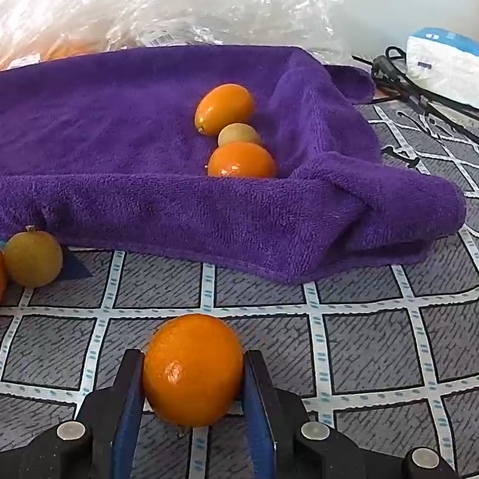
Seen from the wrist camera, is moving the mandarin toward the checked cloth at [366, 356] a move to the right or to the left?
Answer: right
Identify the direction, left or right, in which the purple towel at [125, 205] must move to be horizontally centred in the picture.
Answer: right
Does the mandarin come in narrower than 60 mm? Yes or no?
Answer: yes
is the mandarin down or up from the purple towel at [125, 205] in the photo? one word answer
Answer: down
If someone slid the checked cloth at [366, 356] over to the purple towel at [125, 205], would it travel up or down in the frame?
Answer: up
